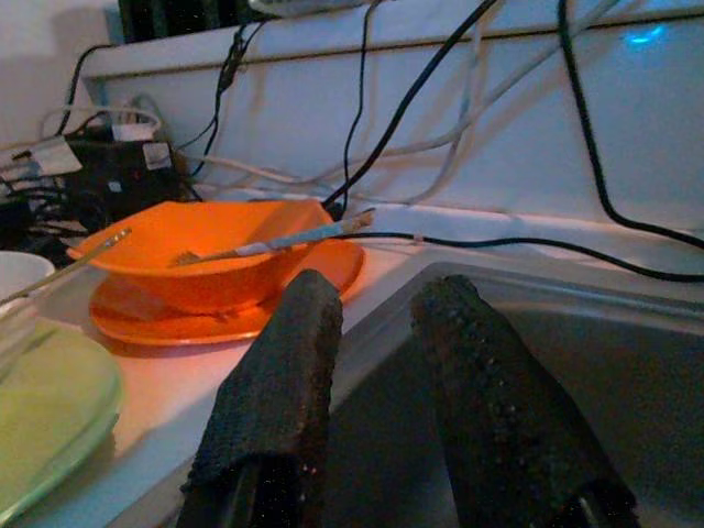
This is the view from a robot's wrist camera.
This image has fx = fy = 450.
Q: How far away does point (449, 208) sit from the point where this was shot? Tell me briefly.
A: Looks like 43.7 centimetres.
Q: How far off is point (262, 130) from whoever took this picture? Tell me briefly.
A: Maybe 53.3 centimetres.
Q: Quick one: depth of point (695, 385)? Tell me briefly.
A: Roughly 28.2 centimetres from the viewpoint.
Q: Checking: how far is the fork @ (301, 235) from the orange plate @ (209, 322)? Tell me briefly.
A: Close to 10.1 centimetres.
